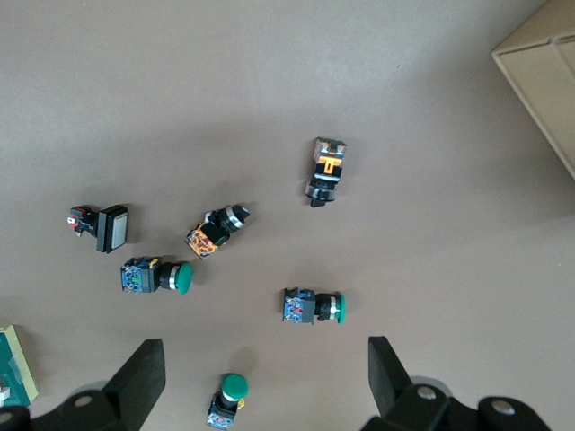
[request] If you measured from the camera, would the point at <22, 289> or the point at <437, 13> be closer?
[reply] That's the point at <437, 13>.
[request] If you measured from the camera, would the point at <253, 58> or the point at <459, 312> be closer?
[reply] That's the point at <253, 58>.
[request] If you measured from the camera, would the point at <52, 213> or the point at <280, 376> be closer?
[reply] That's the point at <52, 213>.
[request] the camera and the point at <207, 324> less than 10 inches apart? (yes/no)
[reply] no
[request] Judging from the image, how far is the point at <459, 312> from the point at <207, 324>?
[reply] They're about 13.6 inches apart.
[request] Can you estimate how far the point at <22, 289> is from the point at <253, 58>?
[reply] Approximately 16.3 inches.
